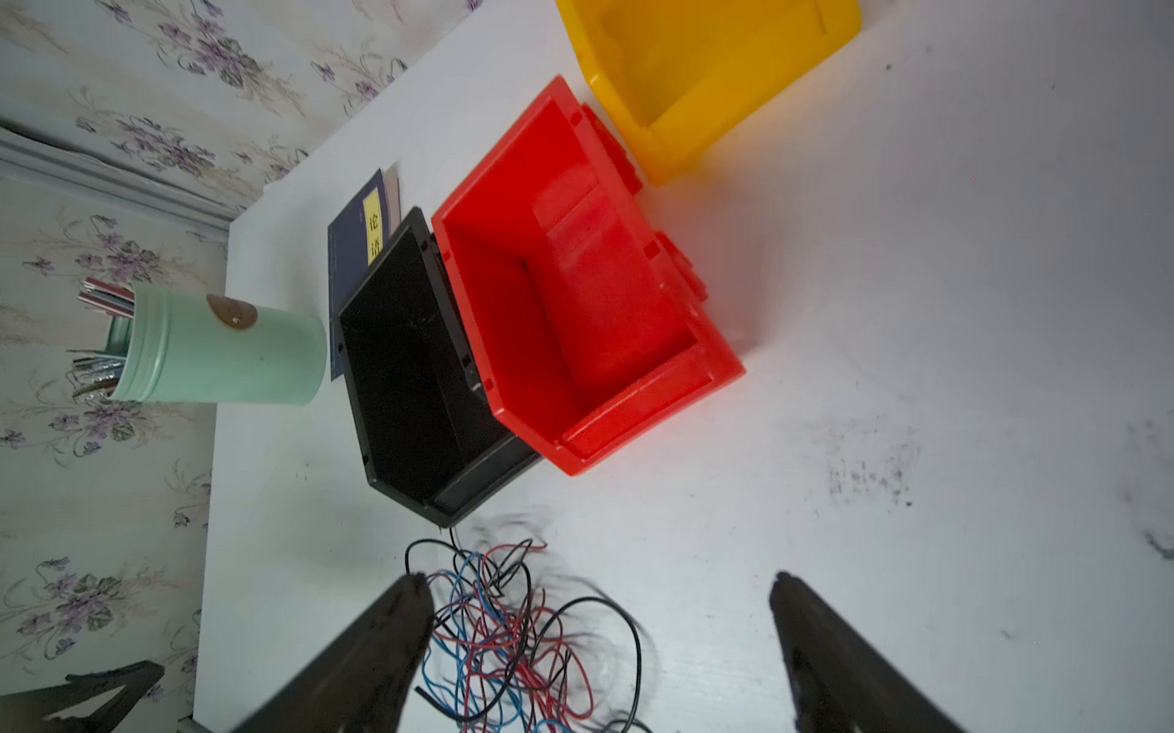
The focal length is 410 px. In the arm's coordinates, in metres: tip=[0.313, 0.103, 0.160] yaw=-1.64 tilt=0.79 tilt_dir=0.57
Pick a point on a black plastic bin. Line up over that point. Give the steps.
Black plastic bin: pixel (442, 454)
Where the gripper would land: (741, 499)
Error right in the image ~ -0.224 m
Error up in the image ~ 0.016 m
Image right, in the arm's axes = (cos(yaw), sin(yaw)) = (cos(-1.64), sin(-1.64)) = (-0.069, -0.998)
Image up, in the arm's axes = (-sin(yaw), cos(yaw)) = (0.998, -0.069)
Move = error right * image right + error up * image up = -0.224 * (-0.069, -0.998) + 0.016 * (0.998, -0.069) = (0.031, 0.222) m
Target = tip + move = (0.313, 0.103) + (0.031, 0.222) = (0.344, 0.325) m
Distance to move = sqrt(0.031**2 + 0.222**2) = 0.224 m
Already lined up (within 0.02 m)? 0.224 >= 0.02, so no
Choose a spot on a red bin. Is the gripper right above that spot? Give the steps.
Red bin: pixel (601, 347)
Where the gripper would land: (741, 499)
Error right in the image ~ -0.086 m
Error up in the image ~ 0.087 m
Image right, in the arm's axes = (cos(yaw), sin(yaw)) = (cos(-1.64), sin(-1.64)) = (-0.069, -0.998)
Image up, in the arm's axes = (-sin(yaw), cos(yaw)) = (0.998, -0.069)
Move = error right * image right + error up * image up = -0.086 * (-0.069, -0.998) + 0.087 * (0.998, -0.069) = (0.093, 0.080) m
Target = tip + move = (0.313, 0.103) + (0.093, 0.080) = (0.406, 0.183) m
Distance to move = sqrt(0.093**2 + 0.080**2) = 0.123 m
Lined up (within 0.02 m)? 0.123 >= 0.02, so no
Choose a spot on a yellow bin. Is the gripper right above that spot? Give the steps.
Yellow bin: pixel (682, 65)
Where the gripper would land: (741, 499)
Error right in the image ~ -0.024 m
Error up in the image ~ 0.259 m
Image right, in the arm's axes = (cos(yaw), sin(yaw)) = (cos(-1.64), sin(-1.64)) = (-0.069, -0.998)
Image up, in the arm's axes = (-sin(yaw), cos(yaw)) = (0.998, -0.069)
Move = error right * image right + error up * image up = -0.024 * (-0.069, -0.998) + 0.259 * (0.998, -0.069) = (0.260, 0.006) m
Target = tip + move = (0.313, 0.103) + (0.260, 0.006) = (0.573, 0.109) m
Distance to move = sqrt(0.260**2 + 0.006**2) = 0.260 m
Lined up (within 0.02 m)? 0.260 >= 0.02, so no
